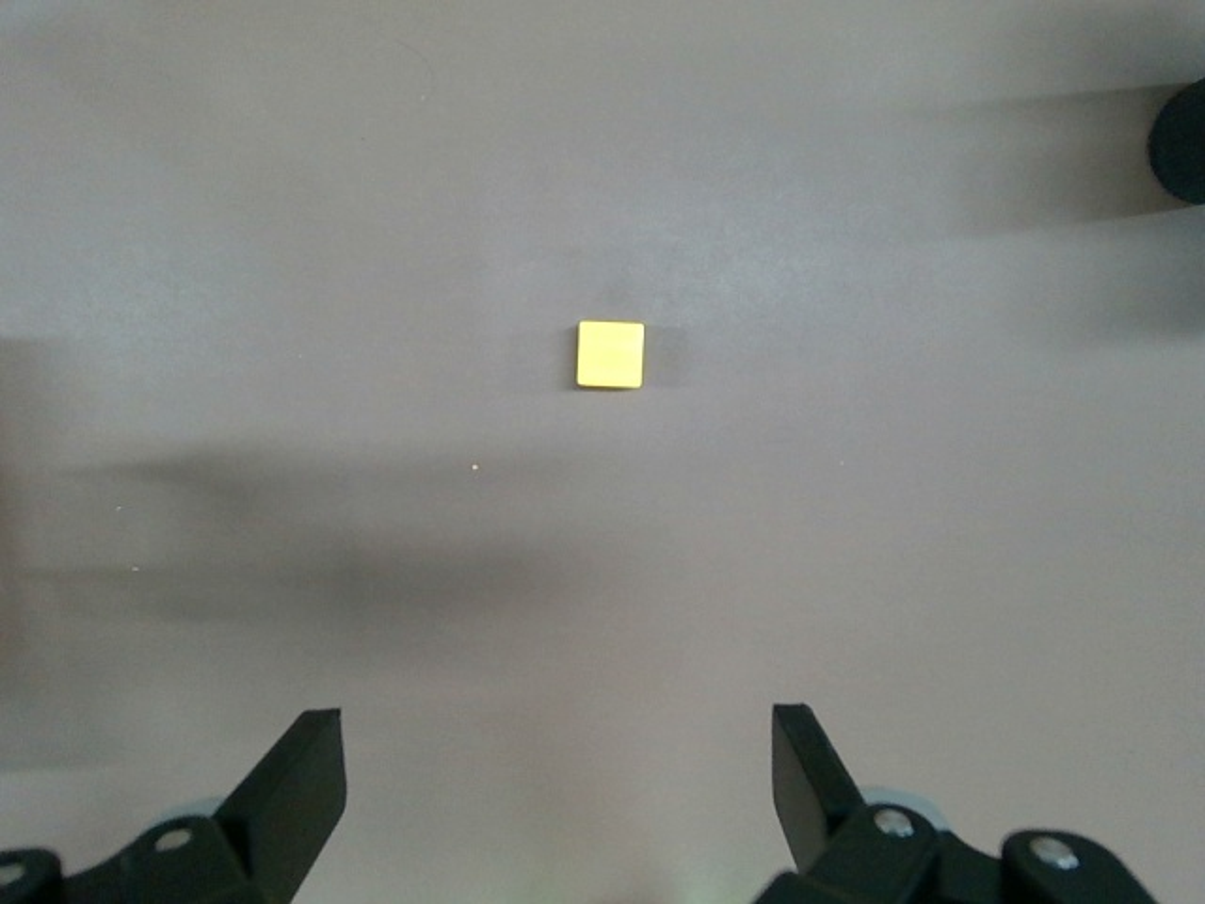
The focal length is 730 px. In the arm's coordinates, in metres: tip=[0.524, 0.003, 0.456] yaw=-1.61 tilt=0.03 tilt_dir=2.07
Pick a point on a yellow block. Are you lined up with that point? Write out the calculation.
Yellow block: pixel (609, 347)
Going straight down, the gripper lands at: (602, 455)
Error right in the picture ≈ 0.007 m
Error up in the picture ≈ 0.088 m
Picture right, in the arm's axes = (cos(yaw), sin(yaw)) = (cos(-1.61), sin(-1.61)) = (-0.039, -0.999)
Picture up, in the arm's axes = (-sin(yaw), cos(yaw)) = (0.999, -0.039)
Move = error right · picture right + error up · picture up = 0.007 · (-0.039, -0.999) + 0.088 · (0.999, -0.039) = (0.088, -0.010) m
New position = tip + move = (0.524, 0.003) + (0.088, -0.010) = (0.612, -0.007) m
Length of the move = √(0.088² + (-0.010)²) = 0.089 m
Lined up (within 0.02 m)? 0.089 ≥ 0.02, so no
